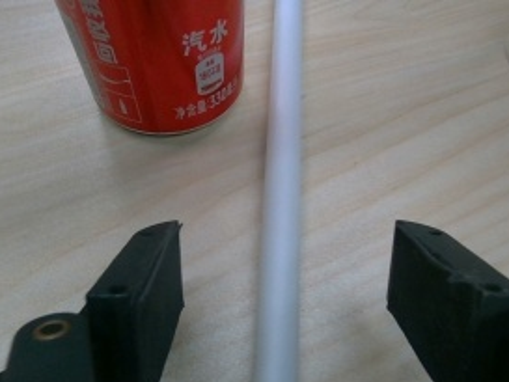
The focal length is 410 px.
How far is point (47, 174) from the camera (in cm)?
13.6
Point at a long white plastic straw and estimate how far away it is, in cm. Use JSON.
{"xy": [278, 224], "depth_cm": 12.4}
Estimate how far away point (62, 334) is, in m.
0.06
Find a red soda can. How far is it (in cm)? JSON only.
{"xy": [155, 60], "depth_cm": 11.6}
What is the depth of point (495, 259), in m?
0.13
